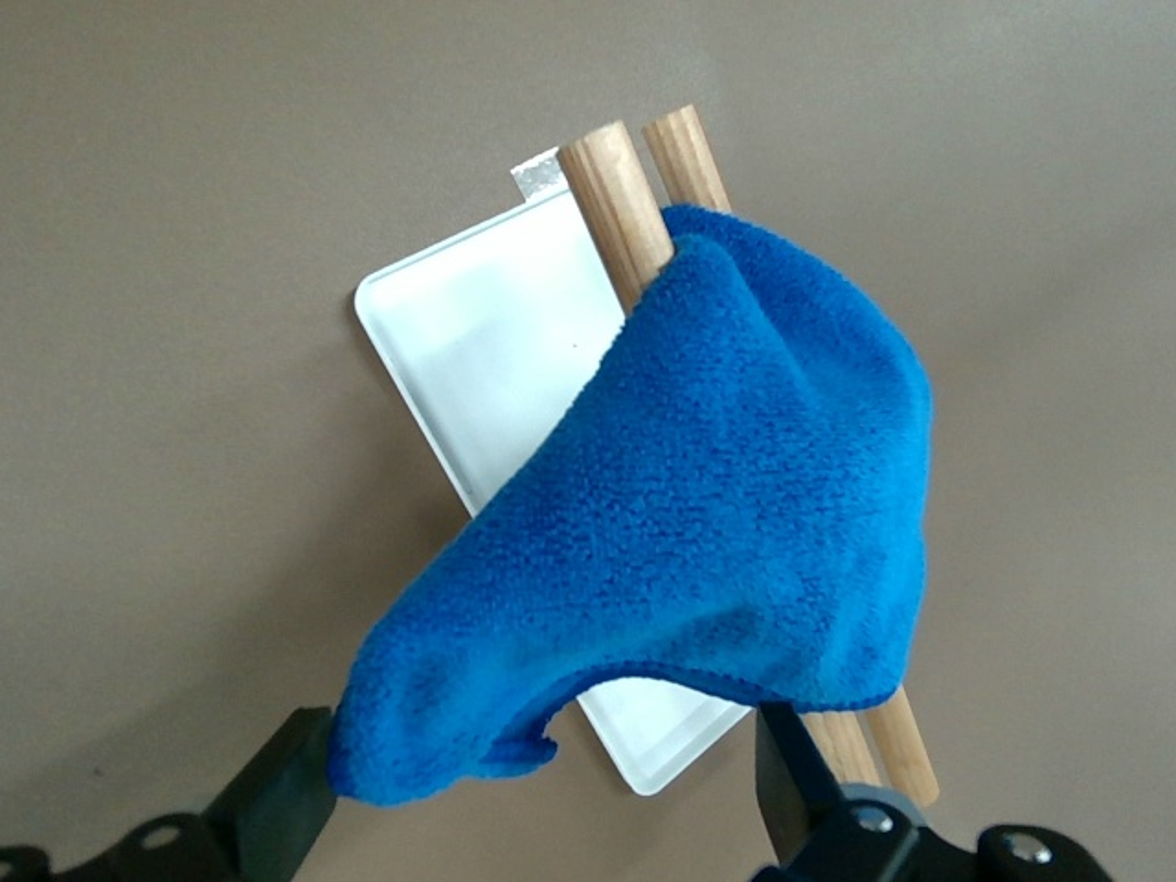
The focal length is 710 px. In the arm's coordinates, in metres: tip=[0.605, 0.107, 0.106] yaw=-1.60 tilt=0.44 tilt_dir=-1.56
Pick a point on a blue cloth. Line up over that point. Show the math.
Blue cloth: pixel (712, 528)
Going straight down, the gripper lands at: (549, 718)
Offset right in the picture ~ 0.019 m
Offset up in the picture ~ 0.049 m
Picture right, in the arm's axes = (cos(yaw), sin(yaw)) = (cos(-1.60), sin(-1.60)) = (-0.029, -1.000)
Picture up, in the arm's axes = (-sin(yaw), cos(yaw)) = (1.000, -0.029)
Move = offset right * picture right + offset up * picture up = 0.019 * (-0.029, -1.000) + 0.049 * (1.000, -0.029) = (0.048, -0.020) m
New position = tip + move = (0.605, 0.107) + (0.048, -0.020) = (0.653, 0.087) m
Length of the move = sqrt(0.048**2 + (-0.020)**2) = 0.052 m
Lined up before the move (within 0.02 m)? 0.052 >= 0.02, so no
